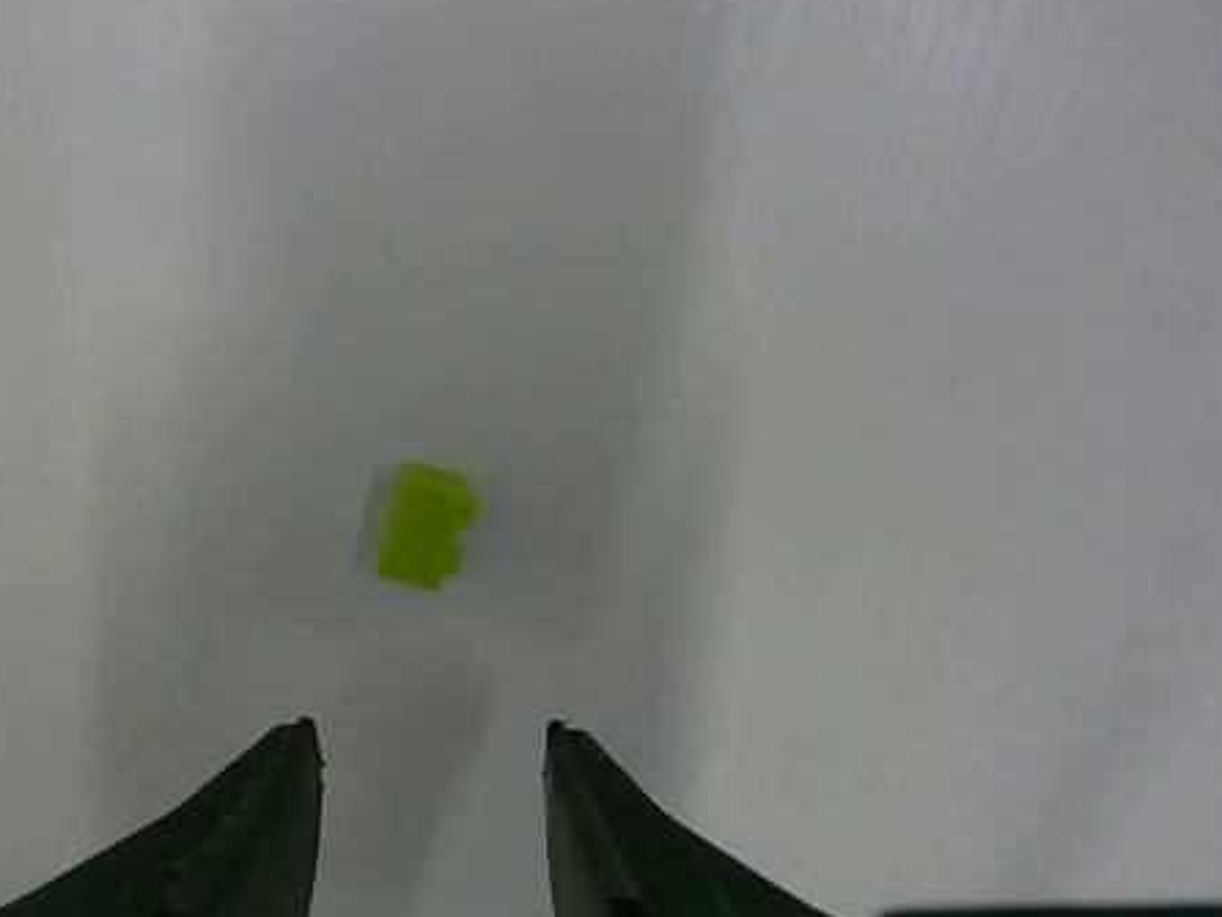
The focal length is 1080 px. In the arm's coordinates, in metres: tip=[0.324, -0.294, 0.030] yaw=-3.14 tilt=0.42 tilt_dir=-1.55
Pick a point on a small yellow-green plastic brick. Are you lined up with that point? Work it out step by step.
Small yellow-green plastic brick: at (432, 506)
Spot straight below the gripper: (434, 679)
Offset right in the image ≈ 0.000 m
Offset up in the image ≈ 0.030 m
Image right, in the arm's axes = (cos(yaw), sin(yaw)) = (cos(-3.14), sin(-3.14)) = (-1.000, -0.002)
Image up, in the arm's axes = (-sin(yaw), cos(yaw)) = (0.002, -1.000)
Move = offset right * image right + offset up * image up = 0.000 * (-1.000, -0.002) + 0.030 * (0.002, -1.000) = (0.000, -0.030) m
New position = tip + move = (0.324, -0.294) + (0.000, -0.030) = (0.324, -0.324) m
Length of the move = sqrt(0.000^2 + (-0.030)^2) = 0.030 m
Lined up (within 0.02 m)? 0.030 >= 0.02, so no
